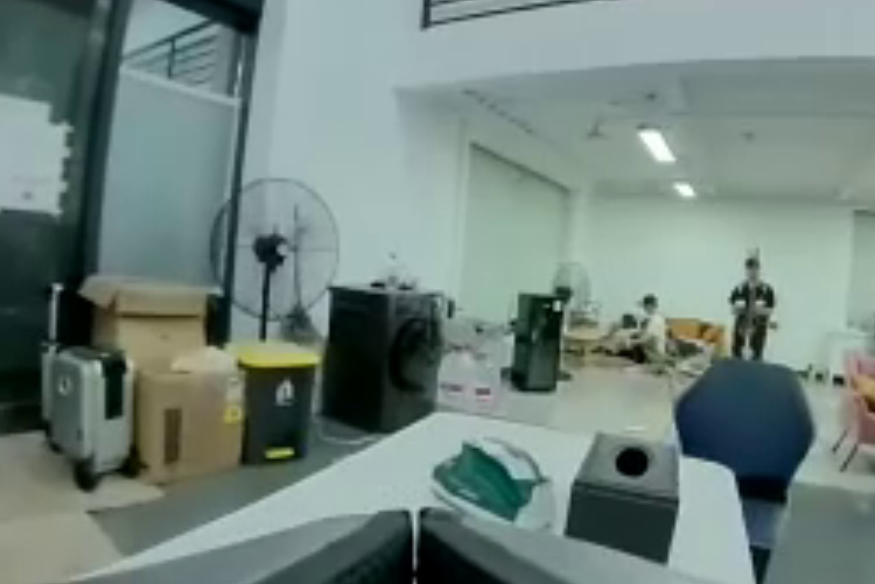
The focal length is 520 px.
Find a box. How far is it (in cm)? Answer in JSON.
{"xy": [145, 319], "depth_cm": 222.9}
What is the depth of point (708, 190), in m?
5.92
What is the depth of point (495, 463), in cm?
66.5
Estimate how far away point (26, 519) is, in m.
1.48
